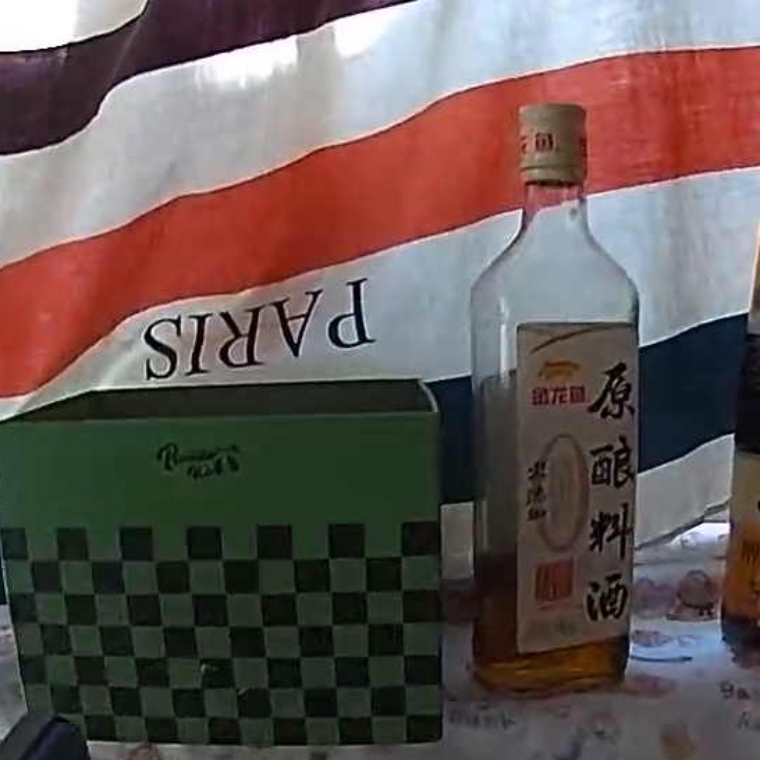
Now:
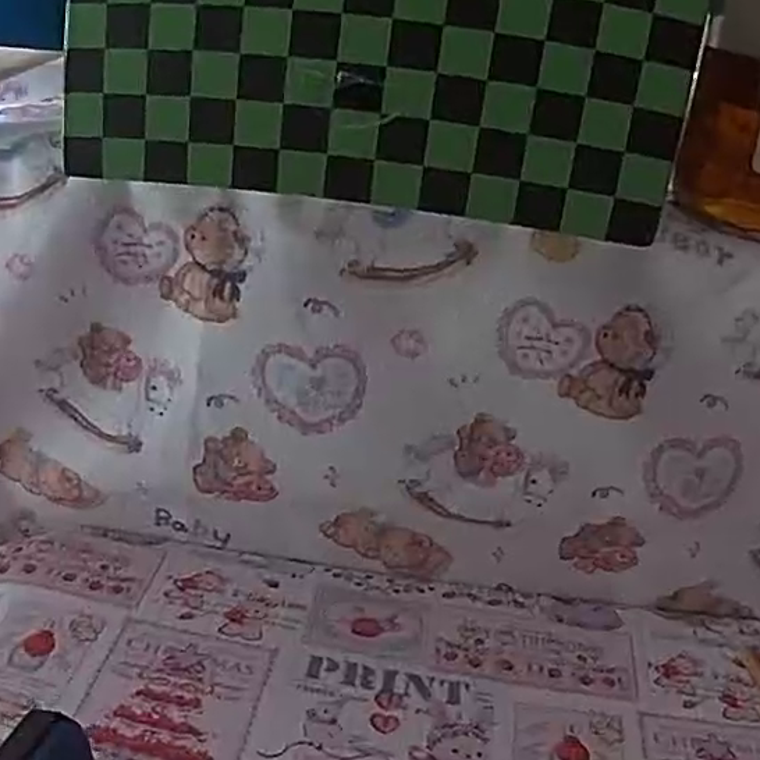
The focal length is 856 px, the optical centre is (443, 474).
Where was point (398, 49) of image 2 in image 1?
[237, 646]
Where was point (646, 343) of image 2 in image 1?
out of view
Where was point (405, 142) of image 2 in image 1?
[256, 704]
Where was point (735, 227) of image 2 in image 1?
[518, 690]
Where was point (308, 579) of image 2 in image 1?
out of view
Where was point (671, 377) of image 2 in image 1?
out of view
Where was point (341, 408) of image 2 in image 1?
out of view
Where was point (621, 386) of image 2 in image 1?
out of view
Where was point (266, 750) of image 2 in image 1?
out of view
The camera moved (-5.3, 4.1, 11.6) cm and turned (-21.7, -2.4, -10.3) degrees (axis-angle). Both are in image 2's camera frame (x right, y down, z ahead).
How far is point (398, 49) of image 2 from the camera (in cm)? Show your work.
Same point in image 1: (237, 646)
Lens distortion: too large to triangulate
Depth by eye ≈ 20.4 cm
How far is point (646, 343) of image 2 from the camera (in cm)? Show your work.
Same point in image 1: out of view, so can't triangulate
Depth by eye ≈ 26.7 cm
